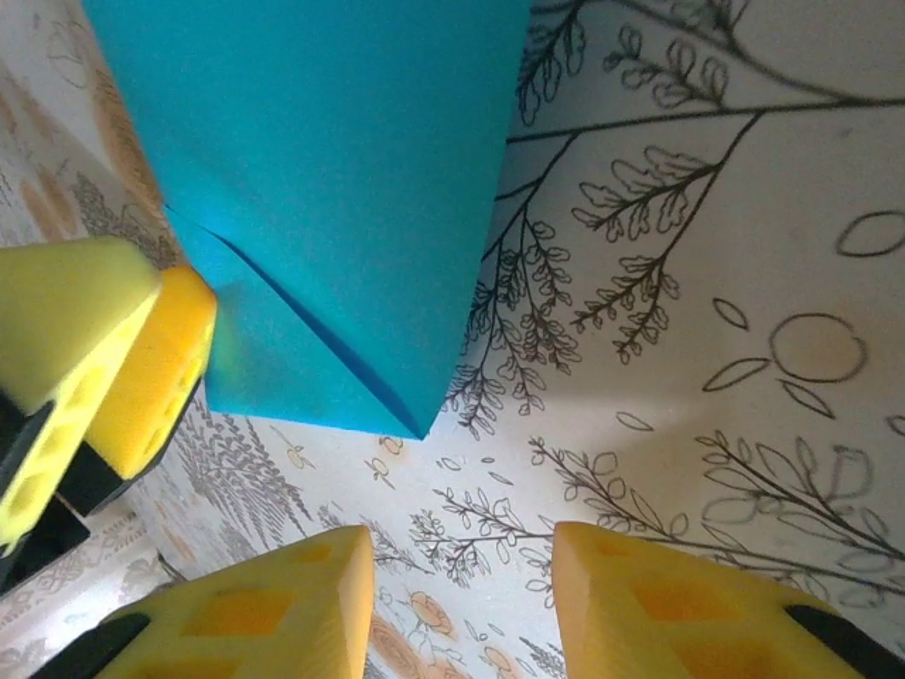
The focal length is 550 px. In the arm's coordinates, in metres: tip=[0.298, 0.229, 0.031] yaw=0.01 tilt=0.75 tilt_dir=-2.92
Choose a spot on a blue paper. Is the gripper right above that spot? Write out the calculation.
Blue paper: at (321, 137)
Going straight down, the gripper lands at: (531, 482)
Offset right in the image ≈ -0.041 m
Offset up in the image ≈ 0.059 m
Image right, in the arm's axes = (cos(yaw), sin(yaw)) = (cos(0.01), sin(0.01)) = (1.000, 0.010)
Image up, in the arm's axes = (-sin(yaw), cos(yaw)) = (-0.010, 1.000)
Move = offset right × image right + offset up × image up = -0.041 × (1.000, 0.010) + 0.059 × (-0.010, 1.000) = (-0.042, 0.059) m
Goal = tip + move = (0.298, 0.229) + (-0.042, 0.059) = (0.256, 0.288) m
Length of the move = √((-0.042)² + 0.059²) = 0.072 m
Lined up (within 0.02 m)? 0.072 ≥ 0.02, so no
